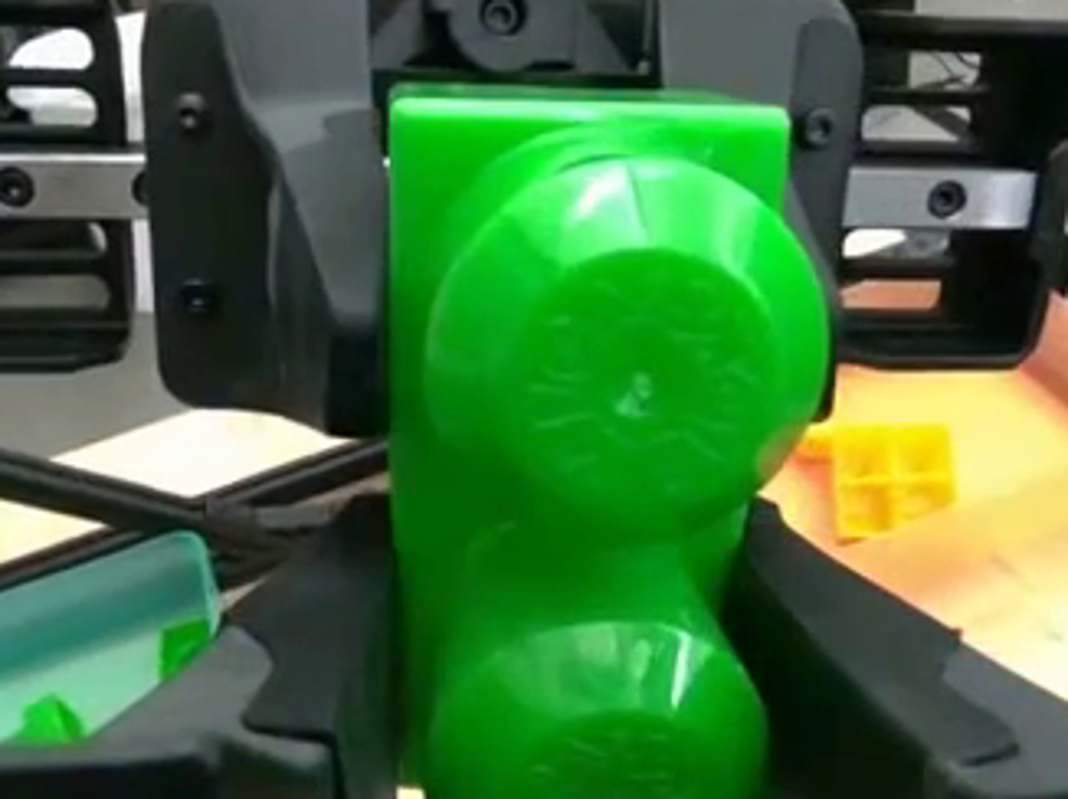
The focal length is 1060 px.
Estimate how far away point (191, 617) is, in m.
0.62
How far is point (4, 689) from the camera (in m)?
0.63
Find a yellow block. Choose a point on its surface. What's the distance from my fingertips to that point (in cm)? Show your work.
Where the fingertips would meet: pixel (576, 538), depth ≈ 10.9 cm
Yellow block: pixel (886, 473), depth ≈ 59.6 cm
Forward = object depth − fingertip depth = 59.6 − 10.9 = 48.7 cm
Right of the fingertips ≈ 22.2 cm
Down from the fingertips ≈ 4.7 cm
Distance = √(forward² + right² + down²) = √(48.7² + 22.2² + 4.7²) = 53.7 cm
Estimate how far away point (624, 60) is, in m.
0.17
